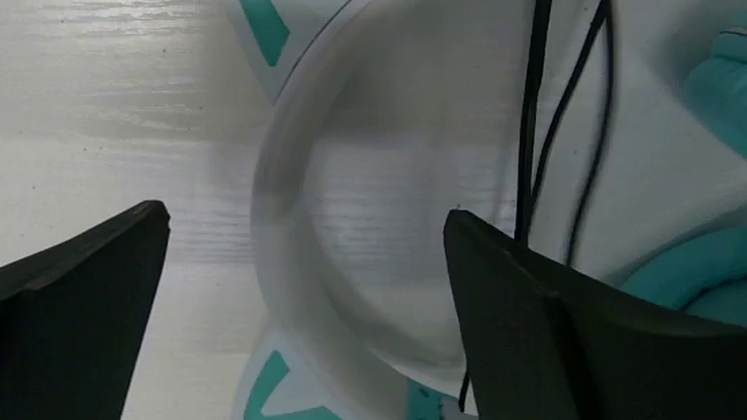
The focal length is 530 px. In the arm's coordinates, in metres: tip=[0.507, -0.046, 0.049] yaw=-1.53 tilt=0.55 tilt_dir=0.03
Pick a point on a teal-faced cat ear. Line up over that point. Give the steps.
Teal-faced cat ear: pixel (280, 403)
Spot straight below the gripper: (304, 197)
Offset right in the picture ≈ -0.009 m
Offset up in the picture ≈ -0.074 m
Picture right, in the arm's axes = (cos(yaw), sin(yaw)) = (cos(-1.53), sin(-1.53)) = (0.041, -0.999)
Picture up, in the arm's axes = (-sin(yaw), cos(yaw)) = (0.999, 0.041)
Move = offset right × picture right + offset up × picture up = -0.009 × (0.041, -0.999) + (-0.074) × (0.999, 0.041) = (-0.074, 0.006) m
Goal = tip + move = (0.507, -0.046) + (-0.074, 0.006) = (0.433, -0.040) m
Distance to move = √((-0.074)² + 0.006²) = 0.074 m
Lined up to begin with (within 0.02 m)? 0.074 ≥ 0.02, so no
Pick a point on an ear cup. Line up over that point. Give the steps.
Ear cup: pixel (723, 84)
Spot straight below the gripper: (304, 197)
Offset right in the picture ≈ 0.111 m
Offset up in the picture ≈ 0.039 m
Picture right, in the arm's axes = (cos(yaw), sin(yaw)) = (cos(-1.53), sin(-1.53)) = (0.041, -0.999)
Picture up, in the arm's axes = (-sin(yaw), cos(yaw)) = (0.999, 0.041)
Move = offset right × picture right + offset up × picture up = 0.111 × (0.041, -0.999) + 0.039 × (0.999, 0.041) = (0.044, -0.109) m
Goal = tip + move = (0.507, -0.046) + (0.044, -0.109) = (0.551, -0.155) m
Distance to move = √(0.044² + (-0.109)²) = 0.118 m
Lined up to begin with (within 0.02 m)? 0.118 ≥ 0.02, so no
